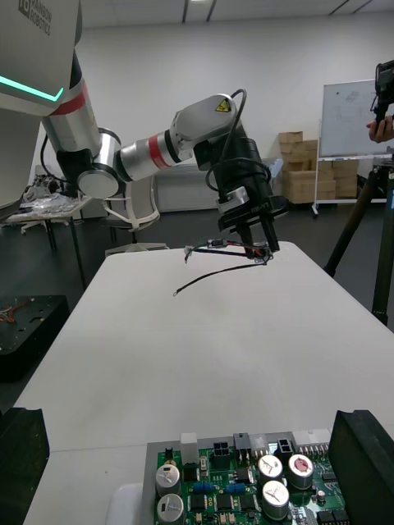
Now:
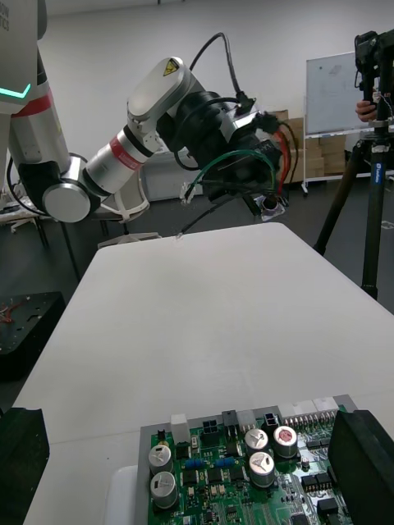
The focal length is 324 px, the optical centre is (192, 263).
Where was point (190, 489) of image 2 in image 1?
[198, 515]
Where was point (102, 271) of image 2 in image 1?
[110, 278]
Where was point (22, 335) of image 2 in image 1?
[23, 336]
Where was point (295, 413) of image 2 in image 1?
[310, 442]
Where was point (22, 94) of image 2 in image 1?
[55, 98]
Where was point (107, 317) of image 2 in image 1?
[113, 325]
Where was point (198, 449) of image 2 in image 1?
[207, 472]
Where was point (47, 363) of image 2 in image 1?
[49, 368]
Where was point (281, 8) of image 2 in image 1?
[302, 34]
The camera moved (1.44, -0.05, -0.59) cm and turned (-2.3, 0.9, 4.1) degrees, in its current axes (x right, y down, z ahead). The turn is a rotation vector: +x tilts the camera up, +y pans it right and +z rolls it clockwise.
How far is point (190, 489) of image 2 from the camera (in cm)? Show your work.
Match in image 1: (198, 515)
Lens distortion: too large to triangulate
Depth ≈ 23.6 cm
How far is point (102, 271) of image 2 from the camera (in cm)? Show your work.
Match in image 1: (110, 278)
Lens distortion: small
With the camera's turn undone = (110, 278) rotated by (2.3, -0.9, -4.1) degrees = (106, 271)
Shift in x = 106 − 102 = 4 px, too small to triangulate
Depth ≈ 104.0 cm
